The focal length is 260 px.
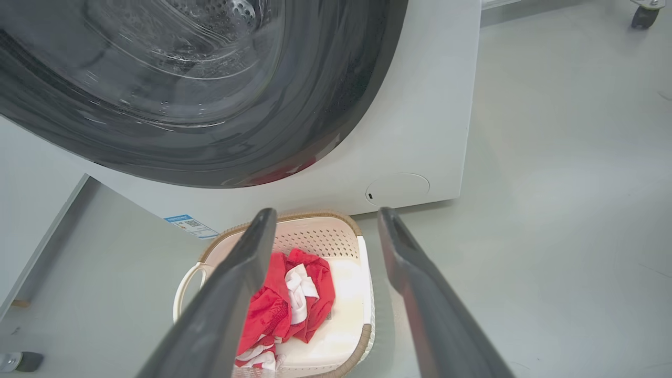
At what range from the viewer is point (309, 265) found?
1.562 feet

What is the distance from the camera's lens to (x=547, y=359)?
33.4 cm

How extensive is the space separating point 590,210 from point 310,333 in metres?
0.51

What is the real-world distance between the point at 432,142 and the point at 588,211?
0.30 metres

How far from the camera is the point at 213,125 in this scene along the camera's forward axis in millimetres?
325

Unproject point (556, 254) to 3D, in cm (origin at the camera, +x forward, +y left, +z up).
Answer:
(39.6, -34.6, -7.0)

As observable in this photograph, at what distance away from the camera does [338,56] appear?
0.798 ft

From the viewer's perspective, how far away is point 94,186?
1061mm

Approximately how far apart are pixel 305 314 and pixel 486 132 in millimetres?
537

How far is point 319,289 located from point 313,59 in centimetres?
34.6

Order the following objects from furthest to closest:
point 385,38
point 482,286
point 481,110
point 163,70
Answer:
point 481,110
point 482,286
point 163,70
point 385,38

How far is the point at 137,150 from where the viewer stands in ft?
1.14

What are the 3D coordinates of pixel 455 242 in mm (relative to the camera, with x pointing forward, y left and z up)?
(461, -214, -58)

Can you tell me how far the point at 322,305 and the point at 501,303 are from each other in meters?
0.28

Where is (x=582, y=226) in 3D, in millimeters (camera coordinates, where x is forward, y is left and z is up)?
(403, -397, -27)

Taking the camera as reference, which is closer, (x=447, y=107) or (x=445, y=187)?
(x=447, y=107)

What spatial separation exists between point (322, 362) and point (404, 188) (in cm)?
31.7

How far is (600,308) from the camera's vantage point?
33.9cm

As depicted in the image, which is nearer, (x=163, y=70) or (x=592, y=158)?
(x=163, y=70)

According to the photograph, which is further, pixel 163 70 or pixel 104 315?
pixel 104 315

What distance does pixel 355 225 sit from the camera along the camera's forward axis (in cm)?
36.4

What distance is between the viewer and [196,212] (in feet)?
1.67

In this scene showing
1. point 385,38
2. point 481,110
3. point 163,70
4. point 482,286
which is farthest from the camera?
point 481,110
